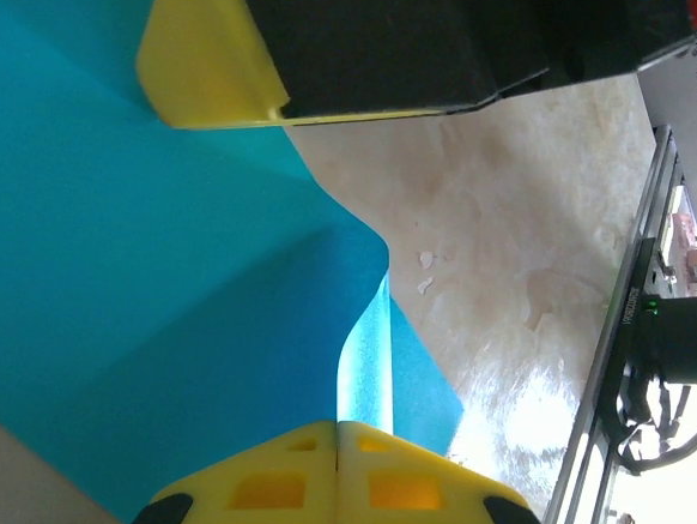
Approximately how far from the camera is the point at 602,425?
29.3 centimetres

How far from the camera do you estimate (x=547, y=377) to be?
9.68 inches

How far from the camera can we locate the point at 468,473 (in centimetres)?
7.1

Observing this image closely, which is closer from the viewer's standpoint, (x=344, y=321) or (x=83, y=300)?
(x=83, y=300)

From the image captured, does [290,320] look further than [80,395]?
Yes

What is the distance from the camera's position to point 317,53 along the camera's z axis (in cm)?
8.0

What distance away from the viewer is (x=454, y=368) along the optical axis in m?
0.19

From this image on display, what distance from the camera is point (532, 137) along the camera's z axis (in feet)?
0.89

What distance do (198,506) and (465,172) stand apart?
0.18 m

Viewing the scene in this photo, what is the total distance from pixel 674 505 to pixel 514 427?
271 millimetres

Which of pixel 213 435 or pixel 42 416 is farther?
pixel 213 435

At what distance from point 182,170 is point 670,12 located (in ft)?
0.33

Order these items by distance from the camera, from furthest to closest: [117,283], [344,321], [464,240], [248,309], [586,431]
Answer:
[586,431] > [464,240] > [344,321] > [248,309] > [117,283]

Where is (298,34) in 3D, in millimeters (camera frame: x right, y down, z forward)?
(-8, -38, 79)

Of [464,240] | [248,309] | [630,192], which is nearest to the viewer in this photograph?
[248,309]

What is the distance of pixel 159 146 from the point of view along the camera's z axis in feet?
0.37

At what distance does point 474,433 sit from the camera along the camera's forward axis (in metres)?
0.19

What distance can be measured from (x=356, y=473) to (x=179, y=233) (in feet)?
0.23

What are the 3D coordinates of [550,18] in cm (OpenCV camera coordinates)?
(3.6, -4.4, 8.7)

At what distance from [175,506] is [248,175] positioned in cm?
8.8

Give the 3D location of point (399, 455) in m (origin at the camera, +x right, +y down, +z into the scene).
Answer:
(0.008, 0.031, 0.075)

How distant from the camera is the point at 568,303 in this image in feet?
0.91

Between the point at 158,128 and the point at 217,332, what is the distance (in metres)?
0.05
